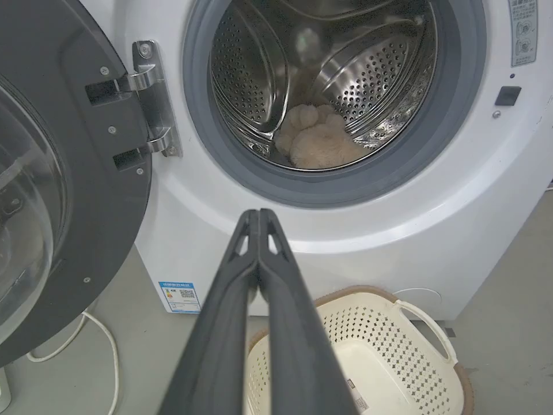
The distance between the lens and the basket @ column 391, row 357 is 20.7 in.
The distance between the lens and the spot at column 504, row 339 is 23.0 in.
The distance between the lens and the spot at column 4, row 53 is 7.9 in.
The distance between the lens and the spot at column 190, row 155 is 15.0 in.
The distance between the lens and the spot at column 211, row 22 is 11.0 in.
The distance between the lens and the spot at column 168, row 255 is 19.0 in.
